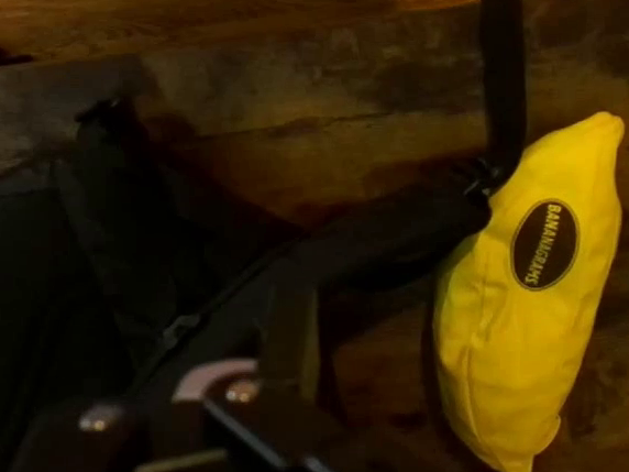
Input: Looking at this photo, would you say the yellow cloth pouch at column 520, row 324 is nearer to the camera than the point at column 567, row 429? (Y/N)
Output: Y
